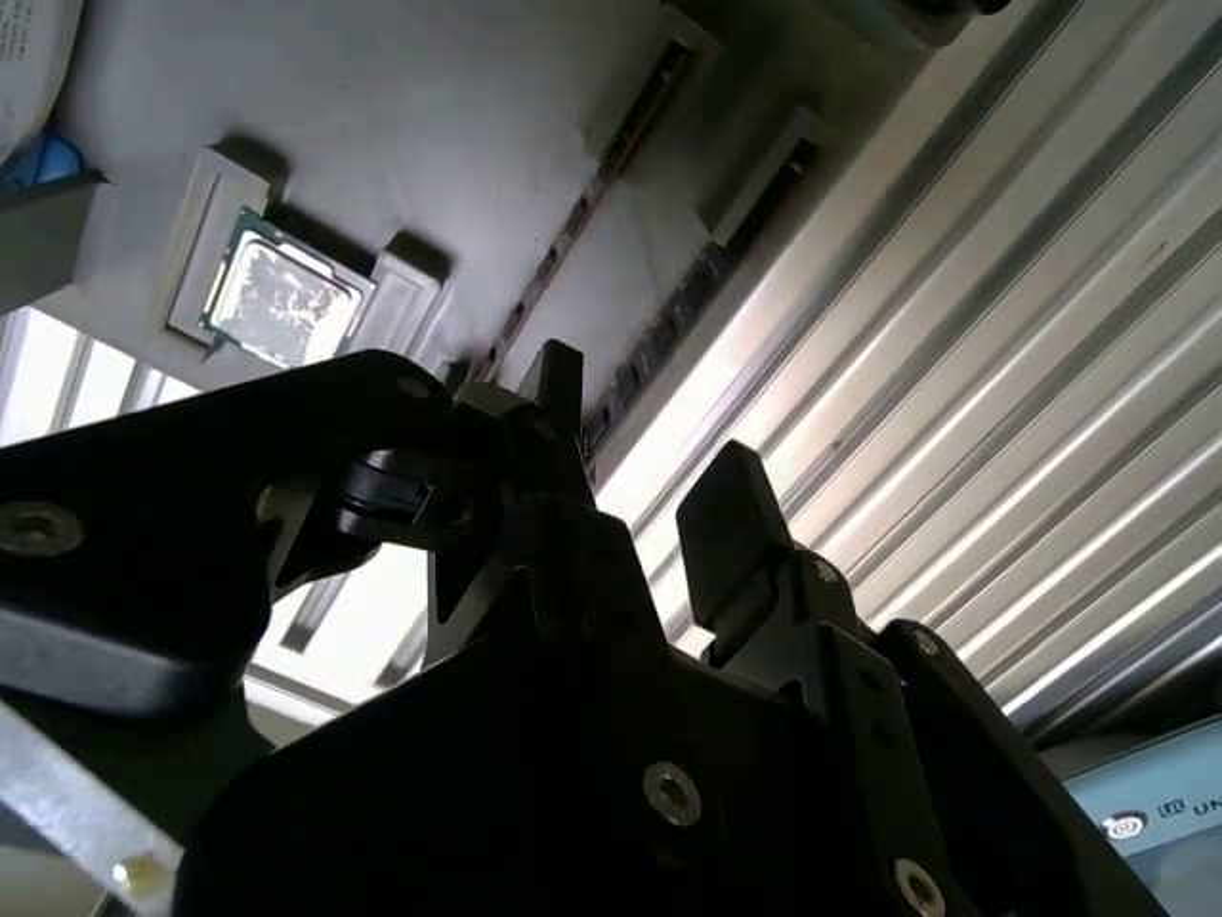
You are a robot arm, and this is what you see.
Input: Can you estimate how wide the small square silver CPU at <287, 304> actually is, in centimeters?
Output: About 3.7 cm.
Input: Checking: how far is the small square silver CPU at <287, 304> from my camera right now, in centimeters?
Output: About 20.0 cm.
